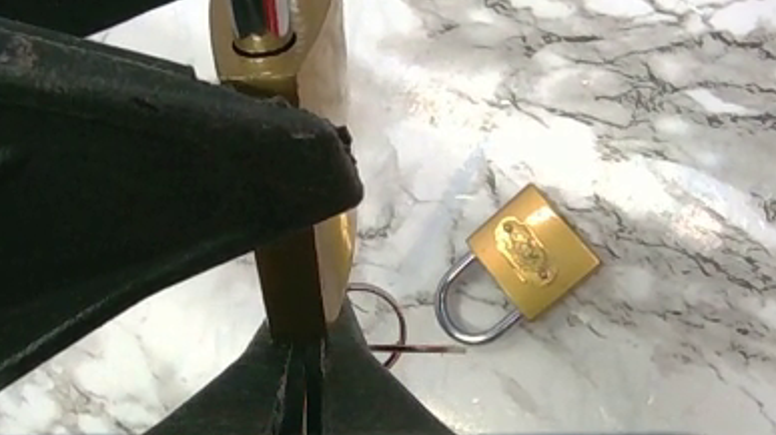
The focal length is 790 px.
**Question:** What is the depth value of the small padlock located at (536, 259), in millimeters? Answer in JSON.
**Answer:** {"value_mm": 261}

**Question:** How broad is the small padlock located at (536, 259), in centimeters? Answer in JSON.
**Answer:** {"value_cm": 3.5}

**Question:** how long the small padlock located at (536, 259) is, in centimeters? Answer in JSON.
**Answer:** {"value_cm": 5.8}

